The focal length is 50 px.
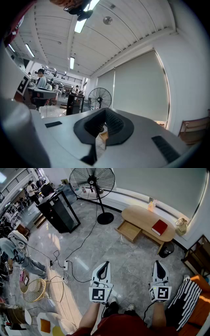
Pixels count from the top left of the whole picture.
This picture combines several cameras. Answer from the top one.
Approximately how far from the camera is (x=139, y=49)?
126.3 cm

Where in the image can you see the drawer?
(102,137)

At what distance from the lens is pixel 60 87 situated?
13.855 ft

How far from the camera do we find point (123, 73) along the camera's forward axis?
189.9 centimetres

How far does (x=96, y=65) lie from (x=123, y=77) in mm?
1838

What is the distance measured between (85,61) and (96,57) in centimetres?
77.1

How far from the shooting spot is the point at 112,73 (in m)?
2.446

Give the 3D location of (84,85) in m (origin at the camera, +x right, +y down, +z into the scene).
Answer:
(-2.169, 0.202, 4.802)

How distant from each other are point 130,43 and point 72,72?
4.228m

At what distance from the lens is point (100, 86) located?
302.9 cm

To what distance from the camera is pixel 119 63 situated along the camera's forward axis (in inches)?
81.51

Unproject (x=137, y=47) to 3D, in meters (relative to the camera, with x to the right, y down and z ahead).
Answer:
(1.082, -1.218, 1.280)

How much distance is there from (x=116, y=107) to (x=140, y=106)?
2.843ft

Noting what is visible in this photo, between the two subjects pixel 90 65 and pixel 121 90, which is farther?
pixel 90 65

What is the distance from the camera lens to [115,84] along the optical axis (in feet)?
6.705

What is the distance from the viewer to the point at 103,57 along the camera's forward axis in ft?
7.277

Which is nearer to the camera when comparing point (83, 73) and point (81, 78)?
point (83, 73)

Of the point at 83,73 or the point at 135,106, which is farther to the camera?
the point at 83,73
